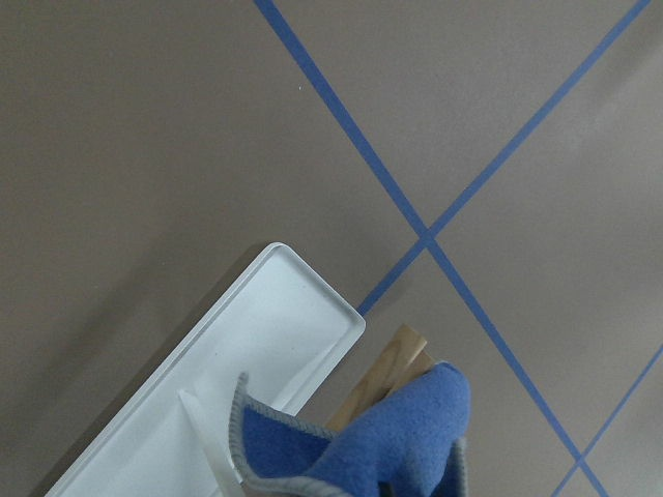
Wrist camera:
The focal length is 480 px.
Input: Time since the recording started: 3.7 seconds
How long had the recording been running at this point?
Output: 3.7 seconds
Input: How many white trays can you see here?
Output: There is one white tray.
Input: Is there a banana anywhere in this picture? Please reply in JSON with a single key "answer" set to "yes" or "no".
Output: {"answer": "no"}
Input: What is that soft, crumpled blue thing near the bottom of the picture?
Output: It looks like a blue cloth or towel.
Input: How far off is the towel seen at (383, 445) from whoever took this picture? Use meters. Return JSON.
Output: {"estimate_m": 0.182}
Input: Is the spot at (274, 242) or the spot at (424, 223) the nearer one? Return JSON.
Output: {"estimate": "spot at (274, 242)"}
